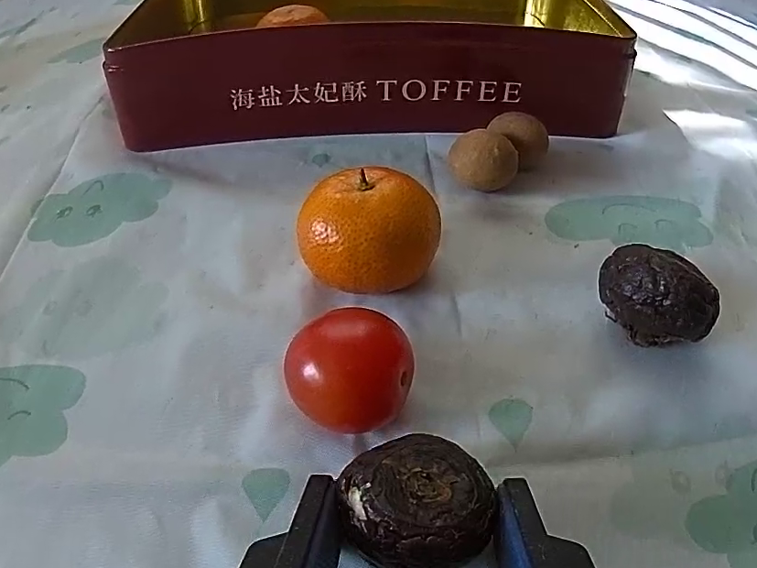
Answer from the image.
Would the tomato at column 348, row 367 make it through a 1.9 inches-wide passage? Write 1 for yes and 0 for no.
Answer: 1
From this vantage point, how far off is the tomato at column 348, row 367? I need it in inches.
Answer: 5 inches
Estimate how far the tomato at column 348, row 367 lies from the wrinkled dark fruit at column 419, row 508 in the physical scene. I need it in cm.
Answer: 4 centimetres
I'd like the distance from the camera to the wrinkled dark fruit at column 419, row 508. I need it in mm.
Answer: 105 millimetres
